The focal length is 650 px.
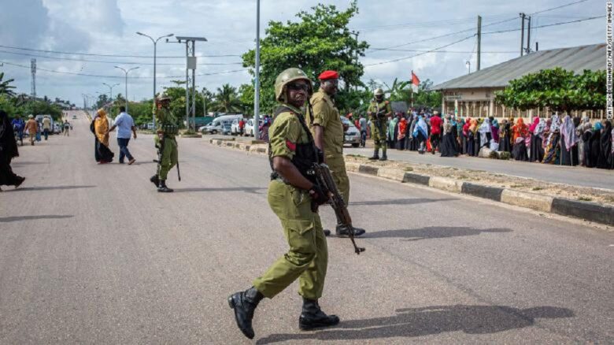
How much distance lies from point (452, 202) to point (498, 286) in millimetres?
4895

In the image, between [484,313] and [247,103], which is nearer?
[484,313]

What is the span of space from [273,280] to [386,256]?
241 centimetres

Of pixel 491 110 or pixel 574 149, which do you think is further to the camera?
pixel 491 110

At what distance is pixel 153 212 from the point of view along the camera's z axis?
29.5 feet

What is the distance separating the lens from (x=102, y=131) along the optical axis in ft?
57.7

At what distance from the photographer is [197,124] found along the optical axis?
252 ft

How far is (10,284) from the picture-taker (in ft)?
17.4

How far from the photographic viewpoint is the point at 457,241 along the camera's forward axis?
691cm

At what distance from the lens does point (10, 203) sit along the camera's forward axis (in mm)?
10078

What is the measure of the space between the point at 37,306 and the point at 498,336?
320cm

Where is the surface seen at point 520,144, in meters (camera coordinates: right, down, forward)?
(6.54, -0.86, 19.97)

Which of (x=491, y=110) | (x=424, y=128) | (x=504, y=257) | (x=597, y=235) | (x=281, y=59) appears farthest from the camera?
(x=281, y=59)

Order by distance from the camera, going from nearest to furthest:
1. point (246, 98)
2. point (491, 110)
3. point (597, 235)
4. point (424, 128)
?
1. point (597, 235)
2. point (424, 128)
3. point (491, 110)
4. point (246, 98)

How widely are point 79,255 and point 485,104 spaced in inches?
1276

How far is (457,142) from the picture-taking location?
2273 centimetres

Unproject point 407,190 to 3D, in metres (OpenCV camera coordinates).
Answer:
(1.79, 0.32, 11.63)

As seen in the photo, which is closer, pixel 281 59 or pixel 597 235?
pixel 597 235

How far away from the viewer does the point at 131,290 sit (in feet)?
16.8

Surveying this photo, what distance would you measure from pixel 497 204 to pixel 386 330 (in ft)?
20.7

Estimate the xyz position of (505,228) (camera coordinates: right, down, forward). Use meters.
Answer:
(2.35, 0.66, 7.71)

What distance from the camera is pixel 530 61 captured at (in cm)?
3478

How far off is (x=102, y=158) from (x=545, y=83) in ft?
47.5
